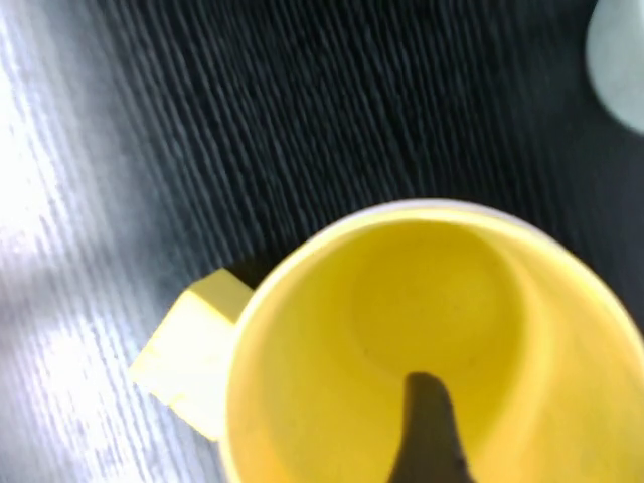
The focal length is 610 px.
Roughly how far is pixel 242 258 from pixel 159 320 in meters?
0.039

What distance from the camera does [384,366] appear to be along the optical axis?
20.3 cm

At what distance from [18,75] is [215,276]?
0.099m

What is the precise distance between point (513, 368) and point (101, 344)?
0.470 feet

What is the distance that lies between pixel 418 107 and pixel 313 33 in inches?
1.61

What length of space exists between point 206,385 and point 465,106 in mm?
118

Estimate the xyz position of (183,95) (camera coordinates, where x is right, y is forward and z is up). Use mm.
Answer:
(-44, 205, 52)

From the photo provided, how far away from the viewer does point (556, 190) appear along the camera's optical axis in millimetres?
190

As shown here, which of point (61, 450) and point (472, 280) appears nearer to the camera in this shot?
point (472, 280)

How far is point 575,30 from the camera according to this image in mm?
183

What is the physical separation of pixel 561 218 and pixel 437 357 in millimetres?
59

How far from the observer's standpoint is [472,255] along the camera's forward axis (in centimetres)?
19.3

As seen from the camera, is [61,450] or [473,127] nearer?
[473,127]

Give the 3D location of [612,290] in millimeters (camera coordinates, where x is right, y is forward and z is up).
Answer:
(94, 192, -13)

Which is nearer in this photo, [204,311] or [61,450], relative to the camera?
[204,311]

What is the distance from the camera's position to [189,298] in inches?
7.12

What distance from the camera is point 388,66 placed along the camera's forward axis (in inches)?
7.61

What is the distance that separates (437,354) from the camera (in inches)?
7.92

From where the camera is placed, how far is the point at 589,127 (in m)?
0.186

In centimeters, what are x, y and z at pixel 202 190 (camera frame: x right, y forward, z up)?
(-3.8, 20.9, 2.0)

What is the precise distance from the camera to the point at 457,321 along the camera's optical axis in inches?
7.83
